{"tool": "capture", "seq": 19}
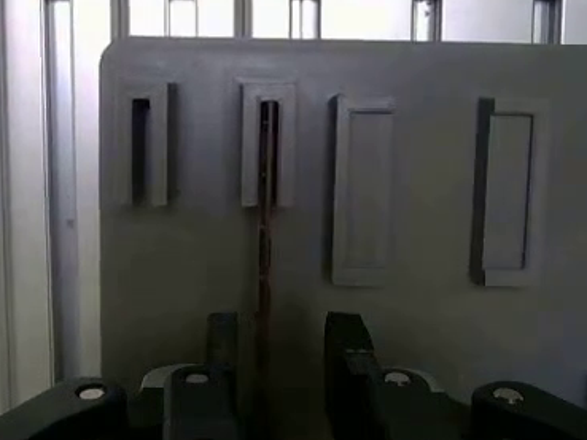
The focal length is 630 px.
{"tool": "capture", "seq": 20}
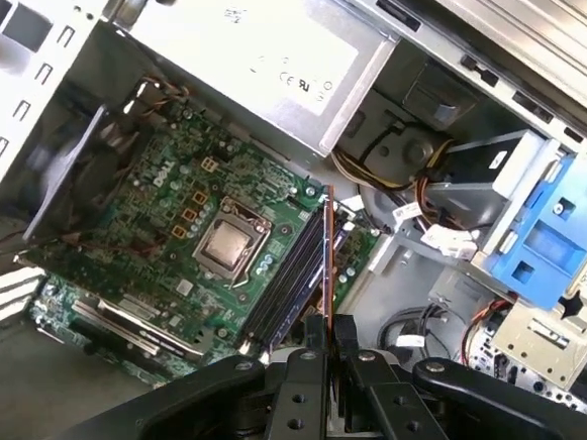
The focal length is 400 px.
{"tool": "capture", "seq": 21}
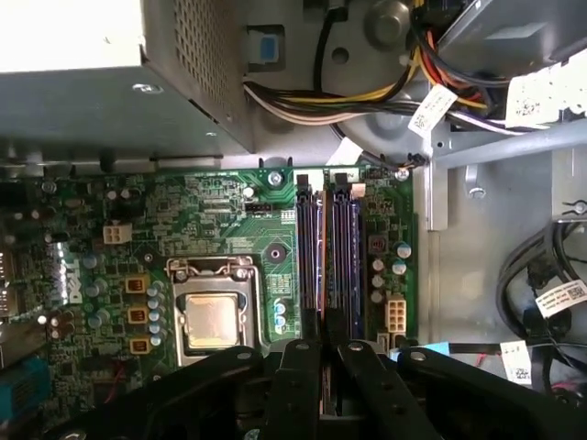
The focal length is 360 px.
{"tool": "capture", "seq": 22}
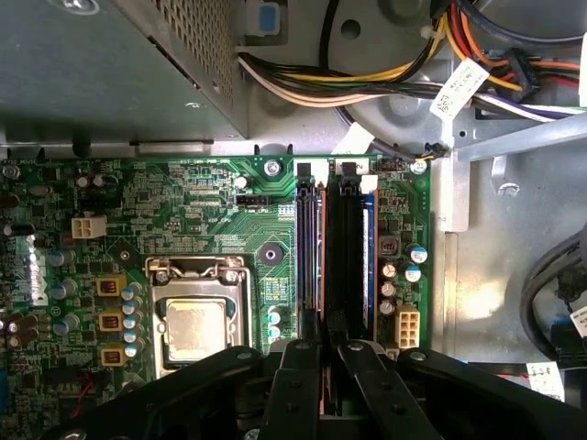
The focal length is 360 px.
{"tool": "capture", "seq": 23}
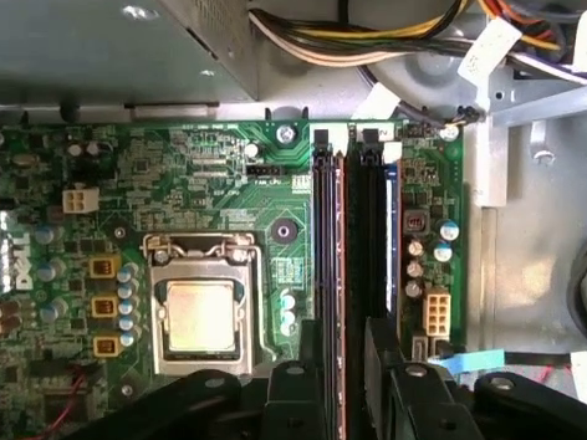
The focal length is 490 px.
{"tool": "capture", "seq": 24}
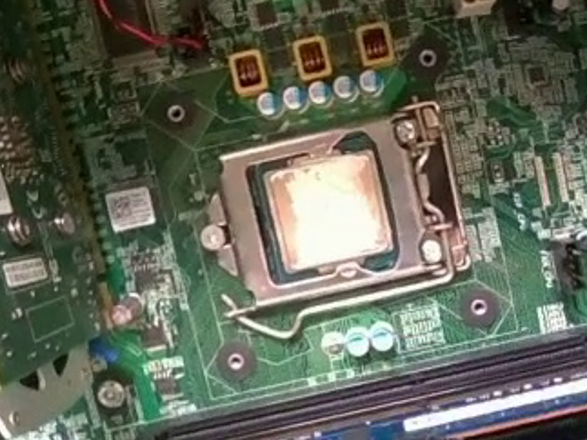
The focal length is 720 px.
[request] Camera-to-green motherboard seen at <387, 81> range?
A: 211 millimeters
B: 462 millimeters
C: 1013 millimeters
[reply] A
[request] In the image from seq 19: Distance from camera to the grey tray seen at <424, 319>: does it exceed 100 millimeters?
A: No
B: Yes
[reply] B
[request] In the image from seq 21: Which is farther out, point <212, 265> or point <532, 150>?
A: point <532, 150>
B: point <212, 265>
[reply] B
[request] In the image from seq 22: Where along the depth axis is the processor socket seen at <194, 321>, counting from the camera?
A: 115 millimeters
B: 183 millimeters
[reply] B
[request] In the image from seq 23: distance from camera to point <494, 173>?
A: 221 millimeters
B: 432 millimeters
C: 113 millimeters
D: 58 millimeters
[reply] A
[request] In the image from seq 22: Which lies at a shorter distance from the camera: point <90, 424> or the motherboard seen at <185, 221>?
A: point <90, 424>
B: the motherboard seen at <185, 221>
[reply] A
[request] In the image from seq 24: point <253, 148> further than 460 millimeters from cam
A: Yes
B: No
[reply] B
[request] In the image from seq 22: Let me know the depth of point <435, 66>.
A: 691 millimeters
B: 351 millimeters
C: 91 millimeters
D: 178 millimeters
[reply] D
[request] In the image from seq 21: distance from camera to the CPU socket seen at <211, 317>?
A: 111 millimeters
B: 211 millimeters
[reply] B
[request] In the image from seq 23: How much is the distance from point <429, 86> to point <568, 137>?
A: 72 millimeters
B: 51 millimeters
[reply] A
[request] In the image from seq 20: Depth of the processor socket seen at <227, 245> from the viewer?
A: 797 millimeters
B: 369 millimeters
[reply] B
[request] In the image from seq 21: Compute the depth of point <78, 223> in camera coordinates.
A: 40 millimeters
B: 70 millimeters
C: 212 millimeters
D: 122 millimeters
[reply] C
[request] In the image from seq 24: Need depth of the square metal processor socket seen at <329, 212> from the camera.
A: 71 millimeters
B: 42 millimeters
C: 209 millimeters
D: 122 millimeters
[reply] C
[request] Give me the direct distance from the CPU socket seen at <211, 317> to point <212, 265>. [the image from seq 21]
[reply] 30 millimeters
